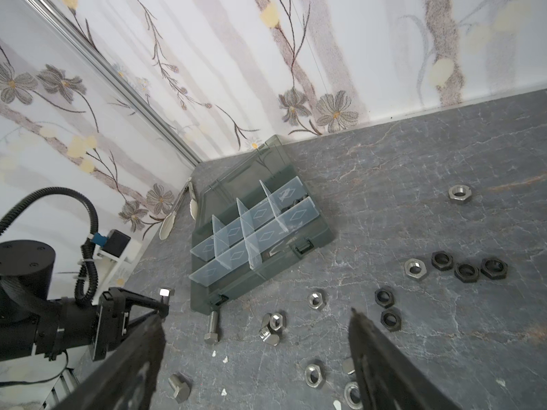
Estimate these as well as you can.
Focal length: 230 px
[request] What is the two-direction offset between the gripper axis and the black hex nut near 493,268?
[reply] Right 27.8 centimeters / down 10.2 centimeters.
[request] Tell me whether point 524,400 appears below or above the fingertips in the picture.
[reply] Below.
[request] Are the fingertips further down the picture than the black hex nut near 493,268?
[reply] Yes.
